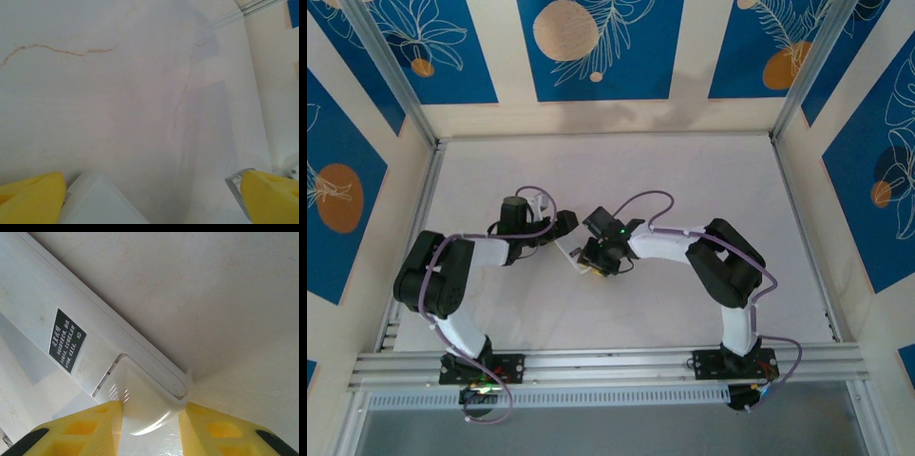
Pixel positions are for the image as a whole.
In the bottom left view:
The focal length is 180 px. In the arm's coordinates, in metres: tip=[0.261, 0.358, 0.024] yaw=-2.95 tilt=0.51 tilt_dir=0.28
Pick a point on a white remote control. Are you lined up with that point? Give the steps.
White remote control: at (93, 320)
Where the gripper would land: (151, 409)
Offset right in the image ≈ -0.027 m
Offset up in the image ≈ 0.045 m
Image right, in the arm's axes = (cos(yaw), sin(yaw)) = (cos(-2.95), sin(-2.95)) = (-0.982, -0.190)
Image up, in the arm's axes = (-sin(yaw), cos(yaw)) = (0.190, -0.982)
Move = offset right * image right + offset up * image up = -0.027 * (-0.982, -0.190) + 0.045 * (0.190, -0.982) = (0.035, -0.039) m
Goal = tip + move = (0.261, 0.358) + (0.035, -0.039) = (0.296, 0.319) m
Distance to move = sqrt(0.035^2 + (-0.039)^2) = 0.052 m
Lined up (within 0.02 m)? 0.052 >= 0.02, so no
